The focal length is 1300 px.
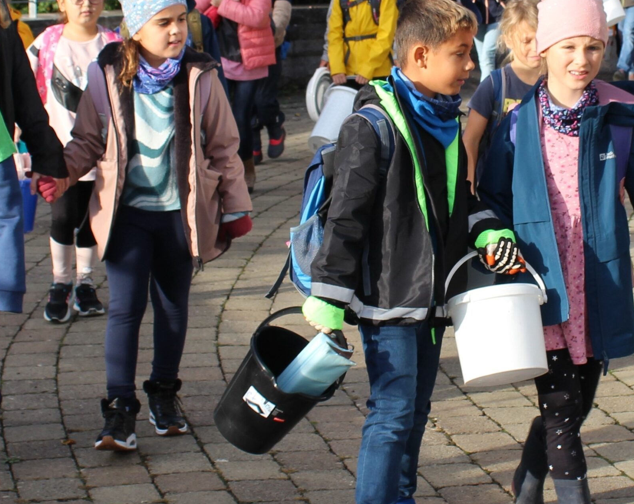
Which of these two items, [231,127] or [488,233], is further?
[231,127]

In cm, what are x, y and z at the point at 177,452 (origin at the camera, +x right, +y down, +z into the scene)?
(-52, 74, 485)

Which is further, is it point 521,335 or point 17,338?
point 17,338

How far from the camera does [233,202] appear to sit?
4.94 m

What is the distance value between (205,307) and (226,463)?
6.47 ft

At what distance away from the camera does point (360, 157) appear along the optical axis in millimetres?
3669

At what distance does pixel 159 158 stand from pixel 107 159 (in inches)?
7.5

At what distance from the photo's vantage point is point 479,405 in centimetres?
540

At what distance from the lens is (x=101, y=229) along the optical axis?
4.71m

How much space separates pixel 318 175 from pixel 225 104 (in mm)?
1157

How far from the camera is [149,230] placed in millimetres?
4760

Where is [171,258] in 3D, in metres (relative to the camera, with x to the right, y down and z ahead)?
(-0.54, 0.03, 4.83)

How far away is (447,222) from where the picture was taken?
12.5 feet

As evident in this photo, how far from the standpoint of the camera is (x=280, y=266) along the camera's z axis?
24.6ft

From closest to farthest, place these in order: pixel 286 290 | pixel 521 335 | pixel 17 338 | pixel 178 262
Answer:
1. pixel 521 335
2. pixel 178 262
3. pixel 17 338
4. pixel 286 290

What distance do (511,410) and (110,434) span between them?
1.65 meters

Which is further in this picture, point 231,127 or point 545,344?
point 231,127

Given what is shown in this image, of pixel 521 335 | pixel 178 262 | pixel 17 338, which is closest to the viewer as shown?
pixel 521 335

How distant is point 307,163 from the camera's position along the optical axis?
10.7m

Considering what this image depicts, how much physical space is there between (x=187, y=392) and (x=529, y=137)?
213cm

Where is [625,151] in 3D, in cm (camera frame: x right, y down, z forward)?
(93, -30, 396)

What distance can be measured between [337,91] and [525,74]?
2.02 m

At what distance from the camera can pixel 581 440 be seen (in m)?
4.35
